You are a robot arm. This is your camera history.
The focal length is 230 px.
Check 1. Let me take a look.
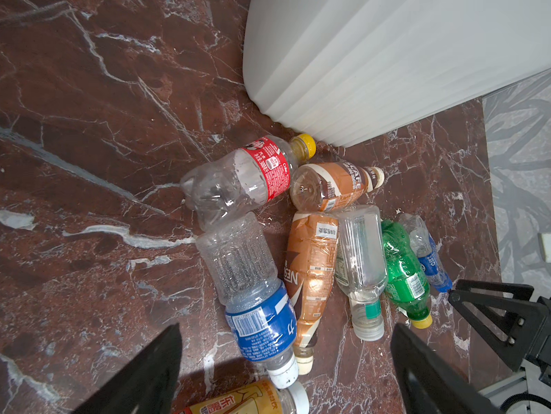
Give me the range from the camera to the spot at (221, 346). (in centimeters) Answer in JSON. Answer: {"estimate_cm": 24.6}
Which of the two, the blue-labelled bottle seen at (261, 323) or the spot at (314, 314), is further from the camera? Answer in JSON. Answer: {"estimate": "spot at (314, 314)"}
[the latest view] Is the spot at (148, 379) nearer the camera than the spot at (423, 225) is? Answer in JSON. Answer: {"estimate": true}
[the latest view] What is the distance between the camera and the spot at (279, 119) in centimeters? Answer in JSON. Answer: {"estimate_cm": 28.2}
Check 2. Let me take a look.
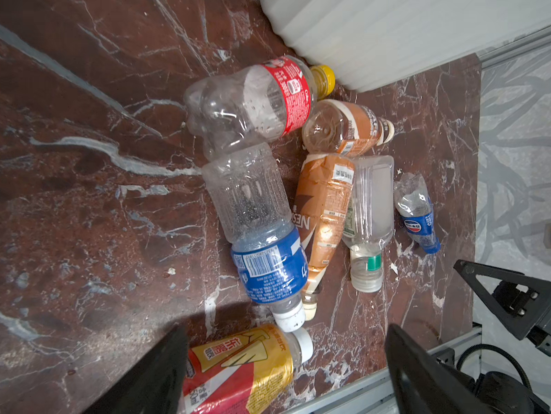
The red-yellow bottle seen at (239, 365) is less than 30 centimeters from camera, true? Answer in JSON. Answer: {"estimate": true}
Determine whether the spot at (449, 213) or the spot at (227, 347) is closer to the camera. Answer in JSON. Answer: {"estimate": "spot at (227, 347)"}
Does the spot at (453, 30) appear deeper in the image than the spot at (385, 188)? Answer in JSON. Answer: {"estimate": false}
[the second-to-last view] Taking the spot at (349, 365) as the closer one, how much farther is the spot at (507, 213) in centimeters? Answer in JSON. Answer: {"estimate_cm": 29.5}
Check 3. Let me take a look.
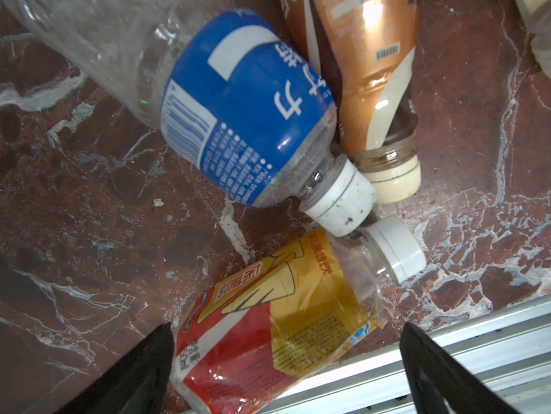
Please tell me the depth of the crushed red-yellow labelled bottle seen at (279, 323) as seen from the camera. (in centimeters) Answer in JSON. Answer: {"estimate_cm": 10.1}
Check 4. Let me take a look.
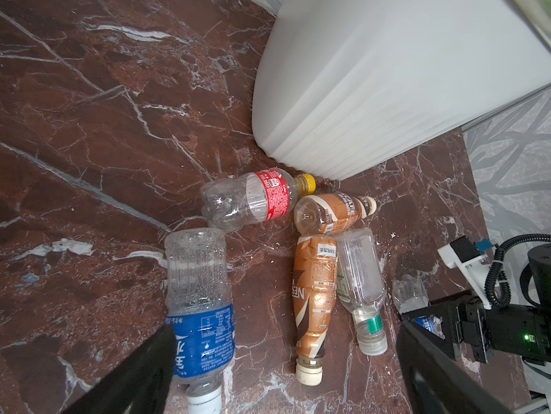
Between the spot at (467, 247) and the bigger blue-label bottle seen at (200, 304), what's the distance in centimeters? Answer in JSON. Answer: {"estimate_cm": 35.9}
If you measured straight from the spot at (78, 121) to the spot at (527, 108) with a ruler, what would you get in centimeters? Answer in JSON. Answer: {"estimate_cm": 103.2}
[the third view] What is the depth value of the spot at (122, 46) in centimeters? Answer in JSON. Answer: {"estimate_cm": 8.1}
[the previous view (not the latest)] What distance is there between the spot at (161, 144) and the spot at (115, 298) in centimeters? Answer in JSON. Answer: {"estimate_cm": 10.8}
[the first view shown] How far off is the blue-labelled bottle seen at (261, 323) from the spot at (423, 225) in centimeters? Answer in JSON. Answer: {"estimate_cm": 30.9}
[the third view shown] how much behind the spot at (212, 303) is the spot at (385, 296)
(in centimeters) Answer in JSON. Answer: {"estimate_cm": 3.4}
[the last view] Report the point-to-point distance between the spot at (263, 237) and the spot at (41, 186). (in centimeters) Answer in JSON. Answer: {"estimate_cm": 24.1}
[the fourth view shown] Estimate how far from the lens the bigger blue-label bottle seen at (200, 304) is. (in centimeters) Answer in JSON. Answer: {"estimate_cm": 21.9}
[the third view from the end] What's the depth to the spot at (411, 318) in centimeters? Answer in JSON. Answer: {"estimate_cm": 41.9}
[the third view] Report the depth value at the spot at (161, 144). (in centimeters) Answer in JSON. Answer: {"estimate_cm": 14.5}
